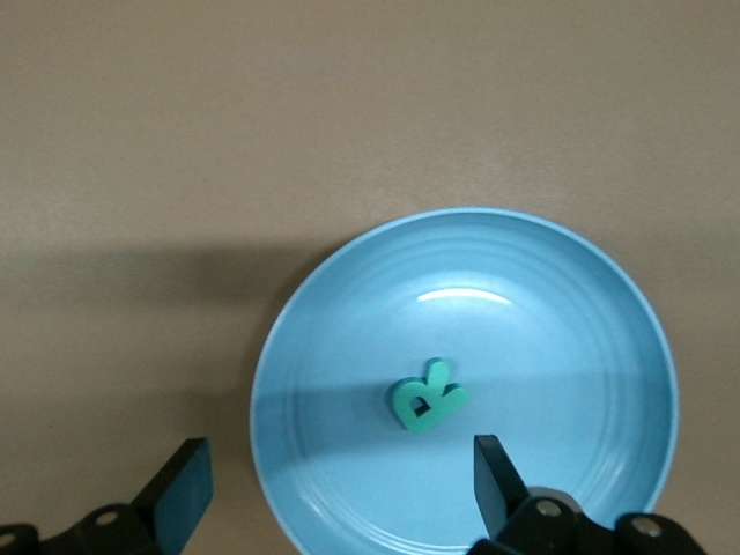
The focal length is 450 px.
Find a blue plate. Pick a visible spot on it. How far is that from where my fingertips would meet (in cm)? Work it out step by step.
Where the fingertips would meet: at (343, 442), depth ≈ 16.4 cm
Blue plate: at (550, 340), depth ≈ 22.2 cm
Forward = object depth − fingertip depth = 22.2 − 16.4 = 5.8 cm
Right of the fingertips ≈ 9.9 cm
Down from the fingertips ≈ -2.9 cm
Distance = √(forward² + right² + down²) = √(5.8² + 9.9² + (-2.9)²) = 11.8 cm
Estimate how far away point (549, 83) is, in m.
0.218
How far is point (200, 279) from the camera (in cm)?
22.0
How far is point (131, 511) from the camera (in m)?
0.107
